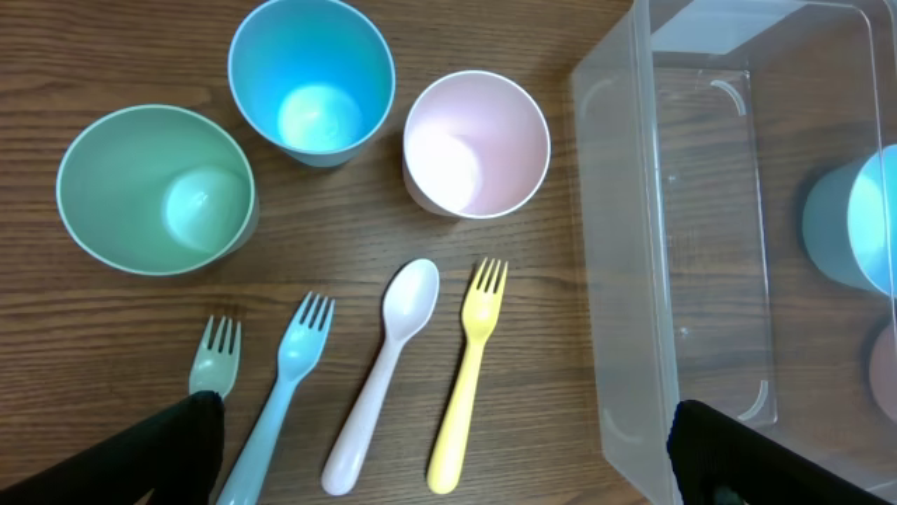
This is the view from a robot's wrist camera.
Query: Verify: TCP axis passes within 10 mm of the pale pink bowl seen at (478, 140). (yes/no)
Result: No.
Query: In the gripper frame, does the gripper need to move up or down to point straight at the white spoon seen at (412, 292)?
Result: In gripper coordinates, pointing straight at the white spoon seen at (412, 292) requires the gripper to move down.
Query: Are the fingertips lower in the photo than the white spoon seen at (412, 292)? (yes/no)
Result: Yes.
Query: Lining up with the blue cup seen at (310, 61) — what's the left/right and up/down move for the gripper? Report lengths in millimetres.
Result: 81 mm to the left and 57 mm up, roughly.
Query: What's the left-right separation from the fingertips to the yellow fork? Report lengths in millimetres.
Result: That's 26 mm to the right.
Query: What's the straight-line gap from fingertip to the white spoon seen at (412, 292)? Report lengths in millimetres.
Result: It's 203 mm.
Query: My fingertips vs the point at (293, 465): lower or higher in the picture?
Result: The fingertips are higher in the picture.
